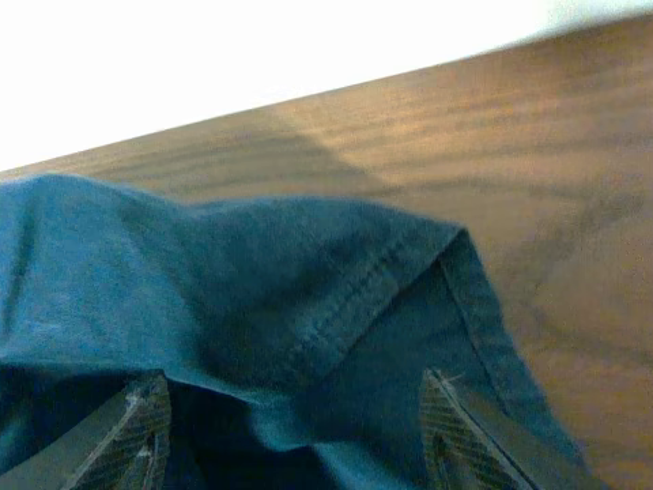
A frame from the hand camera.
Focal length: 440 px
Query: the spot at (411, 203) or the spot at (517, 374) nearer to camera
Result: The spot at (517, 374).
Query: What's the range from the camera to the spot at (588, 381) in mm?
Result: 122mm.
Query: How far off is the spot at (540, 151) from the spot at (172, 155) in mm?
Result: 145mm.
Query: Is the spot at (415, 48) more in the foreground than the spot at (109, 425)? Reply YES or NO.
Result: NO.
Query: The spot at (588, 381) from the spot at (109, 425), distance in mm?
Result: 118mm.
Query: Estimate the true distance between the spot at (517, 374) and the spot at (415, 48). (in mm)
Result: 115mm.
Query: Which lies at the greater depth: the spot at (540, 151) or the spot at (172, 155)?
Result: The spot at (172, 155).
